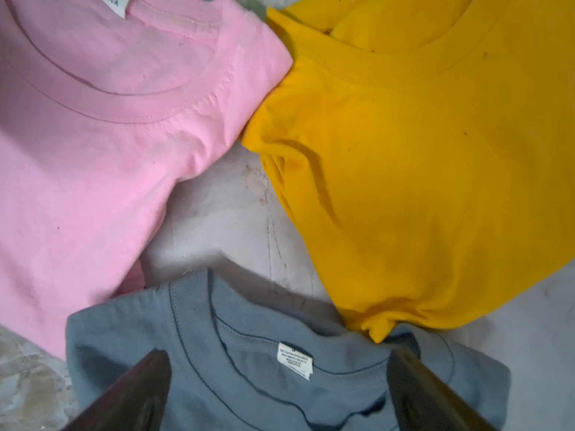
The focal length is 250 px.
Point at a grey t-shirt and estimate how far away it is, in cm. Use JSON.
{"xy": [237, 398], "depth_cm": 18.1}
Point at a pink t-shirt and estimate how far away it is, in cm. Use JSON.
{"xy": [87, 107], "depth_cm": 16.0}
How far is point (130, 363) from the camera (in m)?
0.16
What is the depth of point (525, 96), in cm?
16.9
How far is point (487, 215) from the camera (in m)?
0.17
